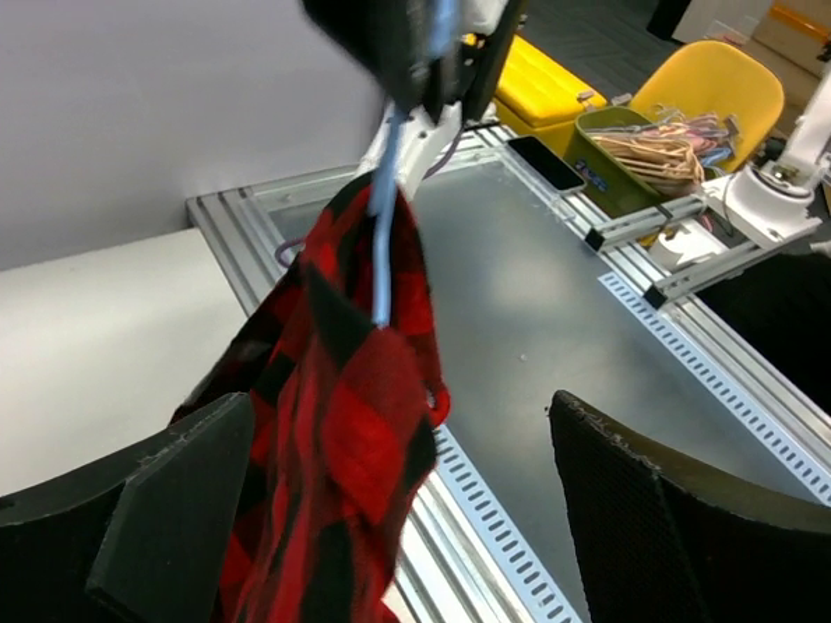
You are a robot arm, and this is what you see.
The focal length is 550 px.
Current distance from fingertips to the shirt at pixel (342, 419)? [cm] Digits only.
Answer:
1.5
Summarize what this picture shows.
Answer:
A red and black checked cloth hangs in front of a robot workstation with a grey surface and metal rails, with a green bin of cables and other yellow items in the background.
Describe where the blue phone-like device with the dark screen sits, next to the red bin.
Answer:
The bin beside the dark, phone-like device is green, not red, and the device itself looks black, lying at the edge of the grey work surface.
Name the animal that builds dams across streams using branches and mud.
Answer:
The beaver
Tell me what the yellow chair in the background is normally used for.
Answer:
It is normally used for sitting on.
